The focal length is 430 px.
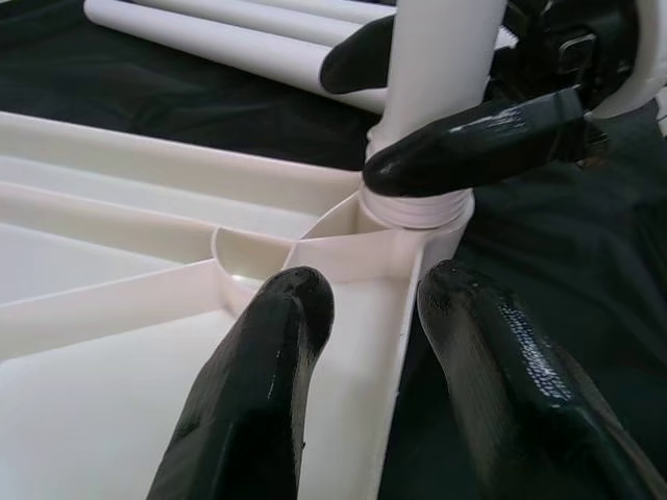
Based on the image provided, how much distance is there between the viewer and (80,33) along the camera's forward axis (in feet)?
1.23

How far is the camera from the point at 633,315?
0.17 m

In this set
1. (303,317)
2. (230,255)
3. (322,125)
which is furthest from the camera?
(322,125)

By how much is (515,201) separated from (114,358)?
0.20m

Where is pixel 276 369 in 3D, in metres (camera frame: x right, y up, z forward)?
(-0.009, -0.018, 0.063)

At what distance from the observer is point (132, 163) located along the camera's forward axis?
0.731 feet

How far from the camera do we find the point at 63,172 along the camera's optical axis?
0.767 ft

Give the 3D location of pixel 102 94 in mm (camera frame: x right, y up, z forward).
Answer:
(-167, 110, 299)

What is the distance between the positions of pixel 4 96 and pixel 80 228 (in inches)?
7.45

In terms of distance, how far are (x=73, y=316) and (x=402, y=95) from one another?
146 mm

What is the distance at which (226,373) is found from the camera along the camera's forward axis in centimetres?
6.3

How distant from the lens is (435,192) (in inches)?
5.55

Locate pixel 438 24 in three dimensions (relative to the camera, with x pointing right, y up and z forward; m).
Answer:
(0.030, 0.068, 0.127)

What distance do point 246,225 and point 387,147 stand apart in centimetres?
9.0

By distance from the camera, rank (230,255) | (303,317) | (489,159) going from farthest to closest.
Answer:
(230,255) → (489,159) → (303,317)

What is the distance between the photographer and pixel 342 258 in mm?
174

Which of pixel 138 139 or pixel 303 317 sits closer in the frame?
pixel 303 317

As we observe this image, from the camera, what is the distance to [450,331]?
3.28 inches

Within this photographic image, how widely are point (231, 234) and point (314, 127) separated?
12.3 centimetres

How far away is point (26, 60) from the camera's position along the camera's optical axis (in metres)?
0.34

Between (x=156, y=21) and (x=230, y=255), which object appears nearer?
(x=230, y=255)

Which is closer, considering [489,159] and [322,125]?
[489,159]

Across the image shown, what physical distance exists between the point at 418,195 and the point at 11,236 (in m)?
0.19
